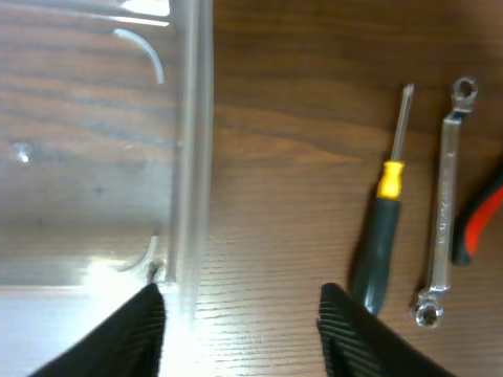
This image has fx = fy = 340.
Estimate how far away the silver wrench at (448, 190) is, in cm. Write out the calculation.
Physical size ≈ 16.5 cm
Edges: (426, 326), (467, 78)
Size in the image = √((467 − 426)² + (326 − 78)²) = 251 px
Distance from the camera = focal length × physical size ÷ size in the image = 340 × 16.5 ÷ 251 = 22.4 cm
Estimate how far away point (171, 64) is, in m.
0.20
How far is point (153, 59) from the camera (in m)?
0.20
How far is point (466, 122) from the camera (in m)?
0.23
